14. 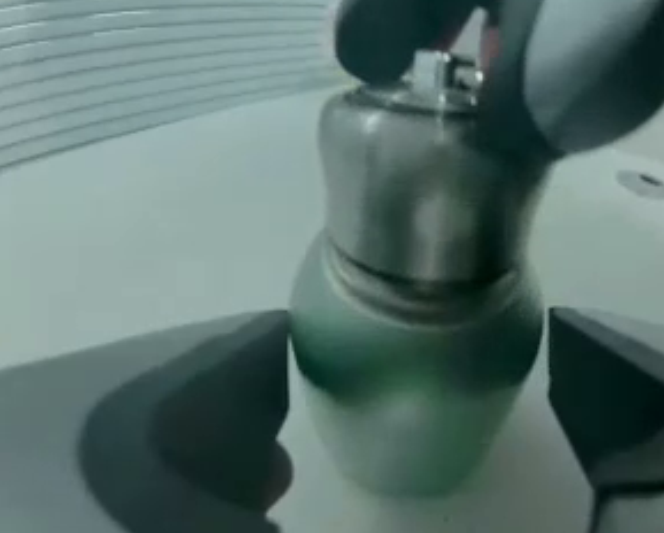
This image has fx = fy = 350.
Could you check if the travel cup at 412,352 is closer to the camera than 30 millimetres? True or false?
False

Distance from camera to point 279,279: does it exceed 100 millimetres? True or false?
True

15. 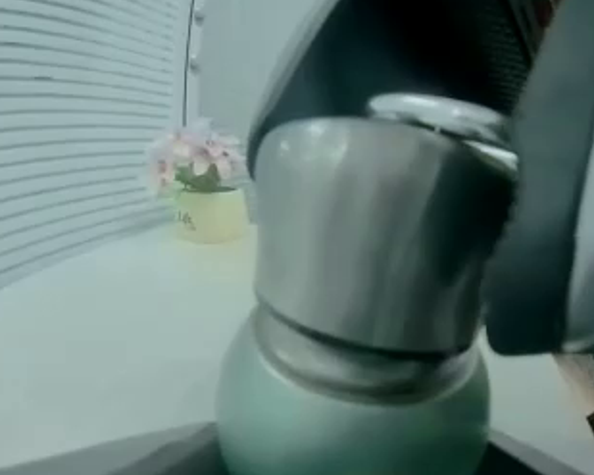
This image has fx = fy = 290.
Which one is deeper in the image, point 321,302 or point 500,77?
Point 500,77

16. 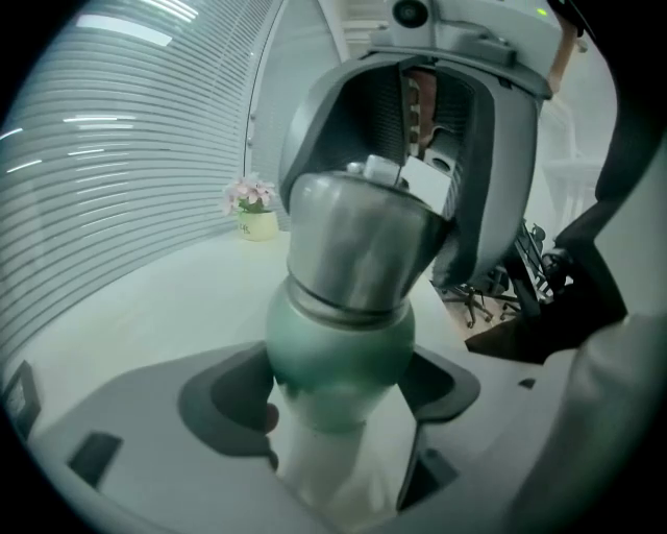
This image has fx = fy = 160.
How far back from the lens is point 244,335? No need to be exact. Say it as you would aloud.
One hundred forty-seven millimetres

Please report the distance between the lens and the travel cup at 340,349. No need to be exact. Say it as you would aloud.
Forty-eight millimetres

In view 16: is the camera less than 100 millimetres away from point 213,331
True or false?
False

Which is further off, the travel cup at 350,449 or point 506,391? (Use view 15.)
Point 506,391

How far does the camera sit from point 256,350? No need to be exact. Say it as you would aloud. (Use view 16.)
Sixty-one millimetres

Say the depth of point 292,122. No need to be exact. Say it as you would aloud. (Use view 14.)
Four hundred twenty-seven millimetres

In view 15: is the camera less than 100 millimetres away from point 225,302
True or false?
False

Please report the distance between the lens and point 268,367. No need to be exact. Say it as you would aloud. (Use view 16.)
Sixty-seven millimetres

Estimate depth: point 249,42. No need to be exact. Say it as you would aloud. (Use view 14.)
Four hundred forty millimetres

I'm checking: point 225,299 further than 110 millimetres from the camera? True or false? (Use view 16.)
True

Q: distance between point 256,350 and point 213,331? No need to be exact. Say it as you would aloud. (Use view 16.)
One hundred thirty-two millimetres

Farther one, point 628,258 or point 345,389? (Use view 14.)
Point 628,258

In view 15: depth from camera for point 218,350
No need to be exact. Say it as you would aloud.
Two hundred seven millimetres

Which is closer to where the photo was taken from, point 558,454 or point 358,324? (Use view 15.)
Point 358,324

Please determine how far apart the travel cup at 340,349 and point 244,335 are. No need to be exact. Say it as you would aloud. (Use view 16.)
One hundred forty-seven millimetres

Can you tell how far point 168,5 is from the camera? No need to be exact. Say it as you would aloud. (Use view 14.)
Three hundred forty-nine millimetres

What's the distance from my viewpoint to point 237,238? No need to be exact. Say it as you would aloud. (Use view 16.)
Four hundred twenty-three millimetres

